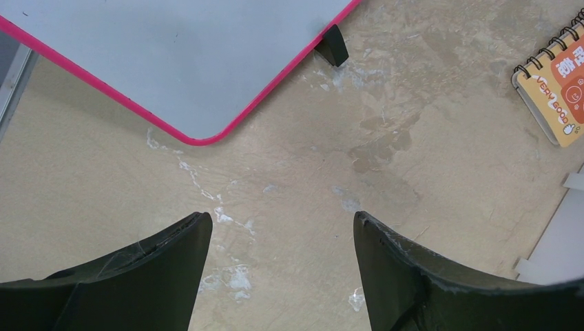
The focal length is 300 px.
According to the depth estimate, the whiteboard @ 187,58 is 0.181 metres from the camera.
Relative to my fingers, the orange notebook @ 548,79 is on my right.
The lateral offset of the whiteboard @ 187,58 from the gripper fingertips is 0.059 metres to the left.
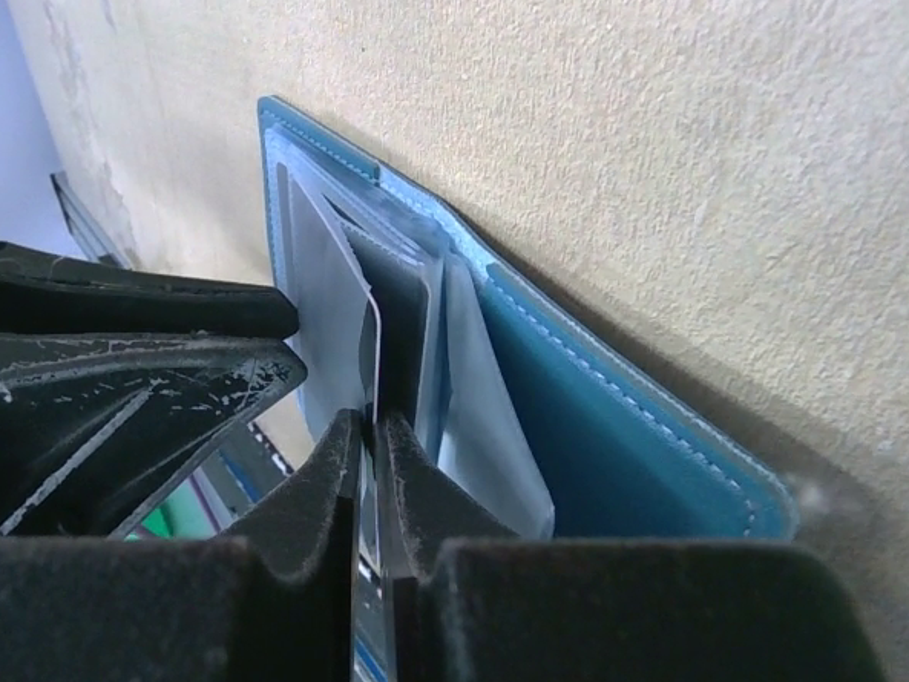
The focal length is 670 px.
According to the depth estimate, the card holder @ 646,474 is 0.104 metres from the camera.
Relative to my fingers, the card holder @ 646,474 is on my right.
